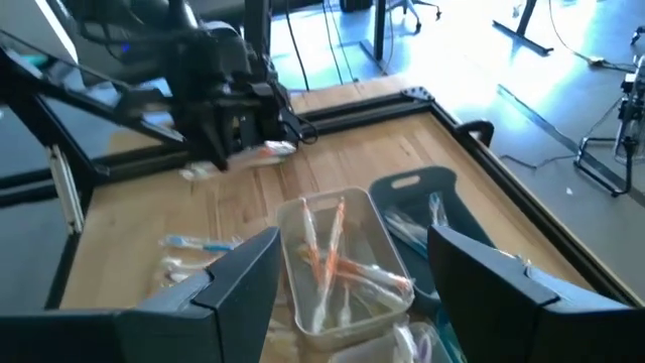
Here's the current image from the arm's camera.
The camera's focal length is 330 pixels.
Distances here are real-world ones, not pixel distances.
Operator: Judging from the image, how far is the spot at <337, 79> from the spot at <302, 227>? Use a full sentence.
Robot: The 3D distance between the spot at <337, 79> and the spot at <302, 227> comes to 7.1 feet.
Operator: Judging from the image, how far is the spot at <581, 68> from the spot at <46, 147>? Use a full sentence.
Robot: The 3D distance between the spot at <581, 68> and the spot at <46, 147> comes to 10.5 feet.
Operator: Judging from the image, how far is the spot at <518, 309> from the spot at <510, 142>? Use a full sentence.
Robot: The 3D distance between the spot at <518, 309> and the spot at <510, 142> comes to 7.1 feet.
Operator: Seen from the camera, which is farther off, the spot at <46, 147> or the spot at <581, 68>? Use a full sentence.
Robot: Seen from the camera, of the spot at <46, 147> and the spot at <581, 68> the further one is the spot at <581, 68>.
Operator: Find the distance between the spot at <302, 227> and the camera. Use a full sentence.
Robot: The camera is separated from the spot at <302, 227> by 1.6 feet.
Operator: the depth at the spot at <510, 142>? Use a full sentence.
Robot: The depth of the spot at <510, 142> is 6.4 feet.
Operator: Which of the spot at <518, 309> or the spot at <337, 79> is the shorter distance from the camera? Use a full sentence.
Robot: In the depth comparison of the spot at <518, 309> and the spot at <337, 79>, the closer one is the spot at <518, 309>.
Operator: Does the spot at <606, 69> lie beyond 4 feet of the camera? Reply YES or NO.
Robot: YES
